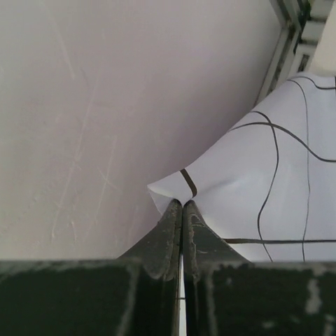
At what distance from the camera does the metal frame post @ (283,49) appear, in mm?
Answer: 392mm or so.
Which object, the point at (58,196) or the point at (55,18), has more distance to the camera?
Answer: The point at (58,196) is farther.
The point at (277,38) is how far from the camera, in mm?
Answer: It's 388mm away.
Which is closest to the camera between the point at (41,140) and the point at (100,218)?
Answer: The point at (41,140).
